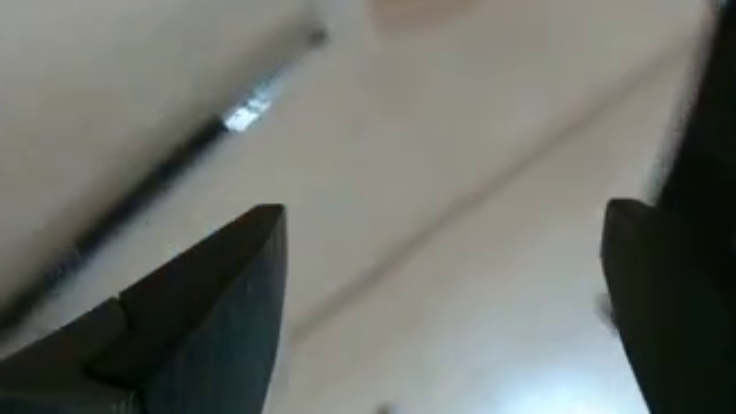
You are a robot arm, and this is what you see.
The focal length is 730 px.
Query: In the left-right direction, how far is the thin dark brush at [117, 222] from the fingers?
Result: 7.4 cm to the left.
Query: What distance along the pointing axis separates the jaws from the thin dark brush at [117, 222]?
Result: 5.2 cm.
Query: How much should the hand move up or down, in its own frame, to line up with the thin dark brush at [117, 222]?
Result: 2.5 cm down.
